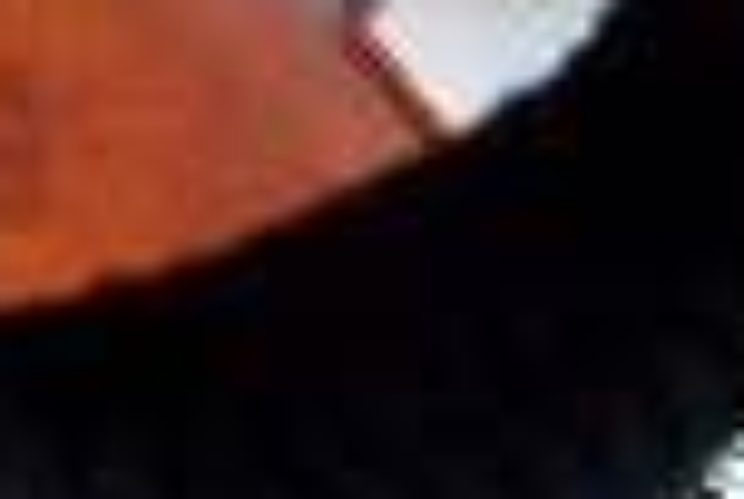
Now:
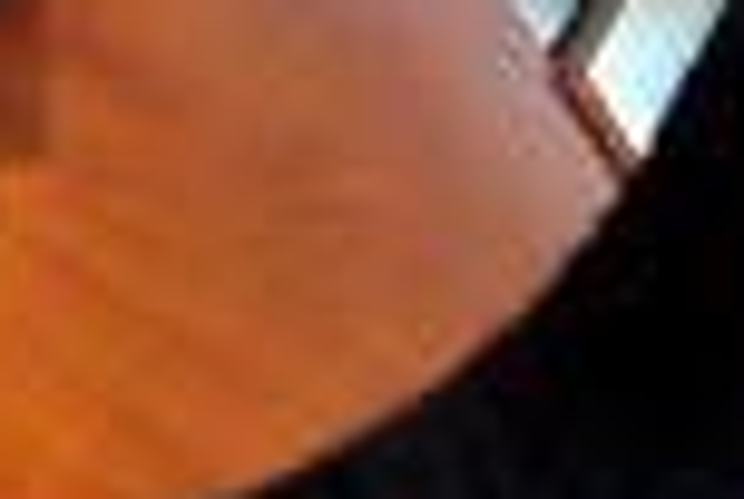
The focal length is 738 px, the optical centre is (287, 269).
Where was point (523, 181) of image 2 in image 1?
[325, 133]
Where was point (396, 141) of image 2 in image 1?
[189, 91]
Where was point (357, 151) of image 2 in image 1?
[150, 98]
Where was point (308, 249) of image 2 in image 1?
[104, 181]
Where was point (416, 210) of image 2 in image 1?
[210, 153]
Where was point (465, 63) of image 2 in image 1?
[256, 28]
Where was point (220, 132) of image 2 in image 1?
[21, 77]
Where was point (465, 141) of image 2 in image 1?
[260, 94]
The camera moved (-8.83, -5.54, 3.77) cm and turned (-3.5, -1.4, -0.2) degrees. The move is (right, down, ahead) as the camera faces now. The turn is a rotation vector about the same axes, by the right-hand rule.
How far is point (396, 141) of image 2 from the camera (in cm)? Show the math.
In image 1: (189, 91)
Lens distortion: small
Without the rotation = (189, 91) rotated by (3.5, 1.4, 0.2) degrees = (207, 43)
Shift in x = 207 - 396 = -189 px
Pixels from centre = 207 - 287 = -80 px
Depth = (focal length · move right - pixels from centre · move ahead) / shift = (738 · (-8.83) - (-80) · 3.77) / (-189) = (-6516.54 - (-301.6)) / (-189) = -6214.94 / (-189) = 32.9 cm
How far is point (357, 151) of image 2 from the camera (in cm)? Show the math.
In image 1: (150, 98)
Lens distortion: small
Without the rotation = (150, 98) rotated by (3.5, 1.4, 0.2) degrees = (167, 50)
Shift in x = 167 - 357 = -190 px
Pixels from centre = 167 - 287 = -120 px
Depth = (focal length · move right - pixels from centre · move ahead) / shift = (738 · (-8.83) - (-120) · 3.77) / (-190) = (-6516.54 - (-452.4)) / (-190) = -6064.14 / (-190) = 31.9 cm
